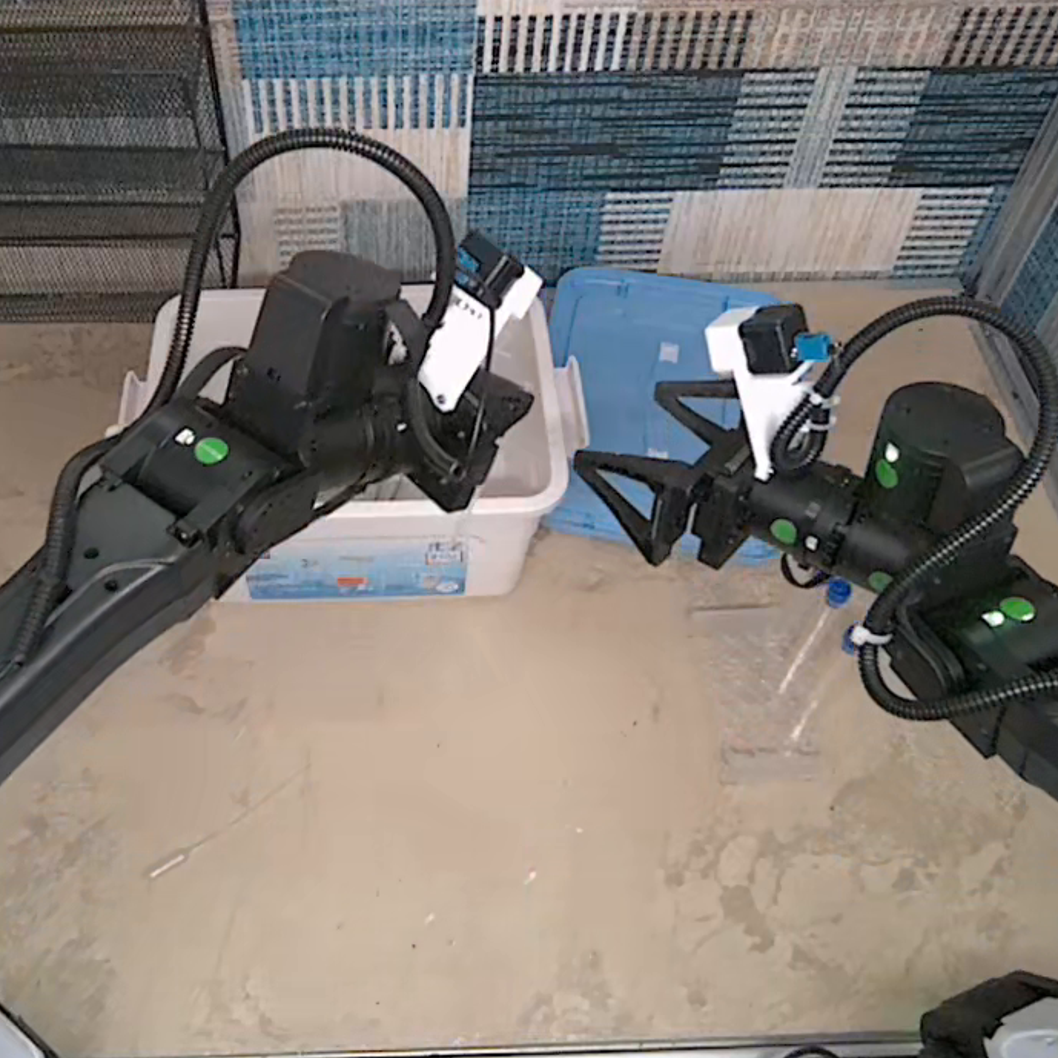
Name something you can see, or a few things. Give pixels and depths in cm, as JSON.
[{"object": "clear glass stirring rod", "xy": [178, 859], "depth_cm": 86.1}]
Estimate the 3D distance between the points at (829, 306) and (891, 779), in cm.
53.6
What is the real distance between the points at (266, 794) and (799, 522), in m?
0.465
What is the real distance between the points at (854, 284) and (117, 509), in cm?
101.9
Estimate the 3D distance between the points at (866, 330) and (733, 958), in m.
0.473
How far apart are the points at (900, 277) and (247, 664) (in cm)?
83.5
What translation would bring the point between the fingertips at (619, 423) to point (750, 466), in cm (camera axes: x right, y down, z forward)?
5.6, 2.3, -8.6
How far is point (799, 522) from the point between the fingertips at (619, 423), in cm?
13.4
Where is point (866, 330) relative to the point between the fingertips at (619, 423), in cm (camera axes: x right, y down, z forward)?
10.7, -5.0, -12.1
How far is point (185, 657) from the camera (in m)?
0.974
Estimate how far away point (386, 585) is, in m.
0.970
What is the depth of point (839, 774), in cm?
90.0
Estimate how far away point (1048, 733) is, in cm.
53.5
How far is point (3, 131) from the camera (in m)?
1.116
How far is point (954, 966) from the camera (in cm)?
81.3
